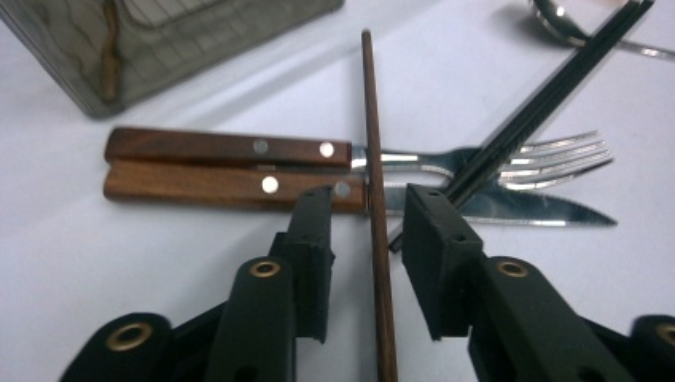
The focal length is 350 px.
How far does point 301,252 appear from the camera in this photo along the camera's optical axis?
73mm

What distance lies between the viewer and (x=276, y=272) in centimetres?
6.8

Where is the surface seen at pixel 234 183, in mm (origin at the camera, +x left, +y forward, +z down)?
(39, 132, -3)

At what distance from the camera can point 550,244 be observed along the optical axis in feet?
0.47

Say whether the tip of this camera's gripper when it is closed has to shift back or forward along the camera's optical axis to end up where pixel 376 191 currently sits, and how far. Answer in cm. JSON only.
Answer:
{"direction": "forward", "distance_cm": 2.3}

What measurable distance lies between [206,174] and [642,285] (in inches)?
7.07

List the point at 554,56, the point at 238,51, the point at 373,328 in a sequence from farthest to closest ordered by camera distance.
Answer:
the point at 554,56 > the point at 238,51 > the point at 373,328

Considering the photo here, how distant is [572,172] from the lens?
0.16 meters

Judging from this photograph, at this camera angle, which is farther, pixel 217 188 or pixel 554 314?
pixel 217 188

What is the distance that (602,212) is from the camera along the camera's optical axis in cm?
15.3

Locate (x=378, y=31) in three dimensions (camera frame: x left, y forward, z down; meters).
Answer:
(-0.023, 0.197, -0.091)

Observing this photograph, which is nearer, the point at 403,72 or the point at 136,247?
the point at 136,247

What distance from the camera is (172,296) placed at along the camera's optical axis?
0.402 feet

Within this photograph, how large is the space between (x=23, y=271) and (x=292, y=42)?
15.5cm

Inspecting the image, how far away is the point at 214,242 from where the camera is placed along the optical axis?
0.435 feet

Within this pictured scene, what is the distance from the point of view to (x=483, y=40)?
0.656 ft

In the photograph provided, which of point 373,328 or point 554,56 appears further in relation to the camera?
point 554,56

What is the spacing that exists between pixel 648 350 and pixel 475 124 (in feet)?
0.43

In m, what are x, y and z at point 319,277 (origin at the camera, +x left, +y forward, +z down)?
(0.004, 0.073, 0.018)

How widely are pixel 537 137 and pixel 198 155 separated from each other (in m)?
0.16

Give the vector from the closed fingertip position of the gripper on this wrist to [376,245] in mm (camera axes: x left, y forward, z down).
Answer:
(-3, 0, 11)

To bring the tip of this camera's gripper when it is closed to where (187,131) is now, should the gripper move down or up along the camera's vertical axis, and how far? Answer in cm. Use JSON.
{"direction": "up", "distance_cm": 3.2}

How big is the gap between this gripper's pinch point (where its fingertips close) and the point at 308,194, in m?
0.03

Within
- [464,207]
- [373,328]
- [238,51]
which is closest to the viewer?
[373,328]

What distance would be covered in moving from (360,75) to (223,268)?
11.6cm

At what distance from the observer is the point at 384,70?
183mm

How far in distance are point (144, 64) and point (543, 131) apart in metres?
0.19
